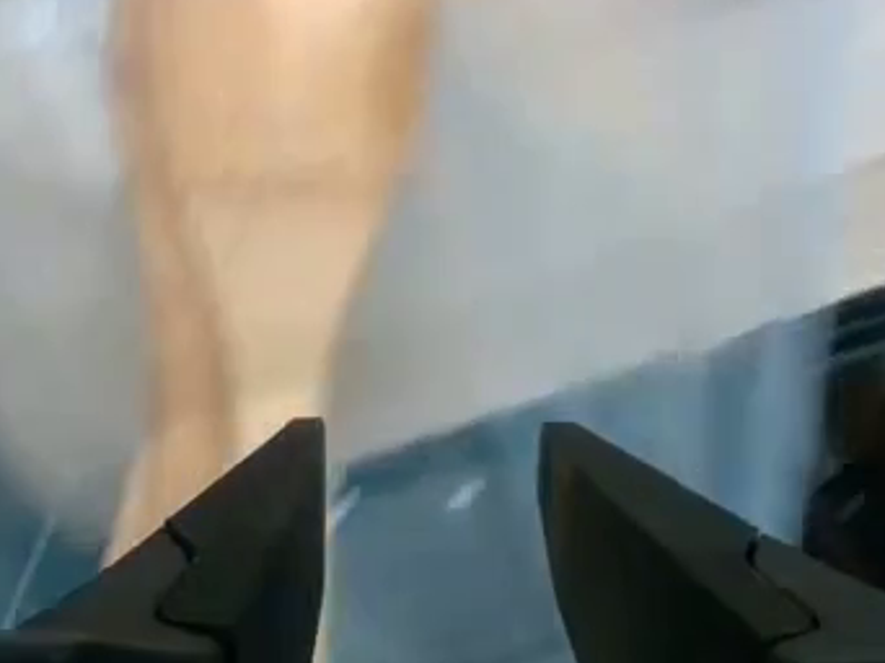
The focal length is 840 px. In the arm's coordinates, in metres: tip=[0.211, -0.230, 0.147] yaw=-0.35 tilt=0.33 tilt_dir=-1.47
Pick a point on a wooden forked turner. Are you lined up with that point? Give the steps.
Wooden forked turner: at (262, 128)
Going straight down, the gripper lands at: (321, 101)
Error right in the picture ≈ -0.015 m
Error up in the picture ≈ -0.005 m
Picture right, in the arm's axes = (cos(yaw), sin(yaw)) = (cos(-0.35), sin(-0.35)) = (0.939, -0.343)
Picture up, in the arm's axes = (-sin(yaw), cos(yaw)) = (0.343, 0.939)
Move = error right × picture right + error up × picture up = -0.015 × (0.939, -0.343) + (-0.005) × (0.343, 0.939) = (-0.016, 0.000) m
Target = tip + move = (0.211, -0.230) + (-0.016, 0.000) = (0.195, -0.230) m
Length of the move = √((-0.016)² + 0.000²) = 0.016 m
Lined up (within 0.02 m)? 0.016 < 0.02, so yes
